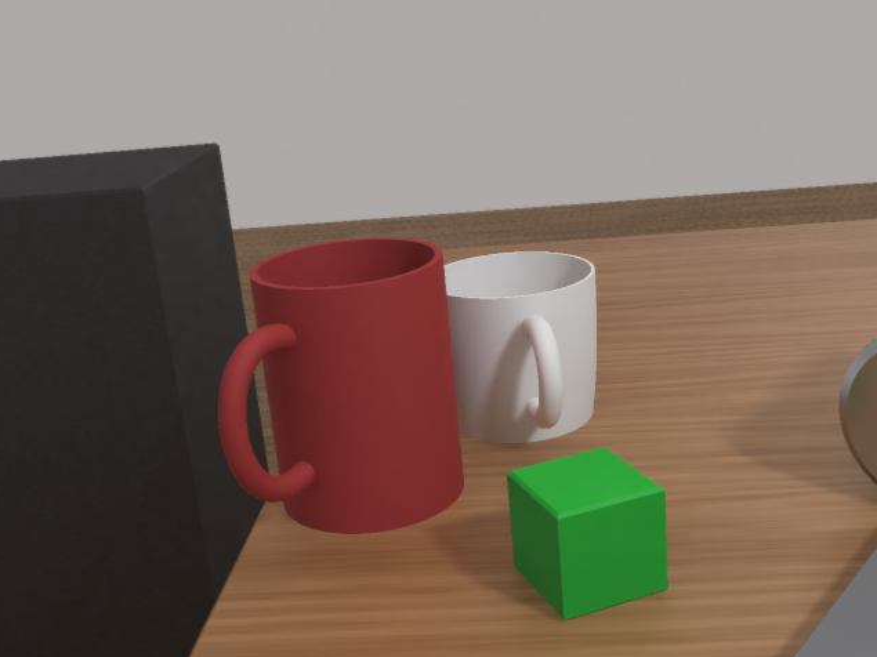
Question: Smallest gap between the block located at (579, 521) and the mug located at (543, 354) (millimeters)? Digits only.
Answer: 61

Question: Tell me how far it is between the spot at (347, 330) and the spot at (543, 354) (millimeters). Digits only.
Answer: 89

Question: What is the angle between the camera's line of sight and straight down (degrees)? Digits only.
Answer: 72

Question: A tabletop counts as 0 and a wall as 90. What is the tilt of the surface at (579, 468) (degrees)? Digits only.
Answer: 0

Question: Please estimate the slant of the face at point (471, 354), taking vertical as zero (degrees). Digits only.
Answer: 2

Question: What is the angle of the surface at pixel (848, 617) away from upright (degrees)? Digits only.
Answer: 90

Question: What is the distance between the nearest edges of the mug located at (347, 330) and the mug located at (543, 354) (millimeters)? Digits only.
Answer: 19

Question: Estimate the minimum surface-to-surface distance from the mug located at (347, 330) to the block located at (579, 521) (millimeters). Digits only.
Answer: 53

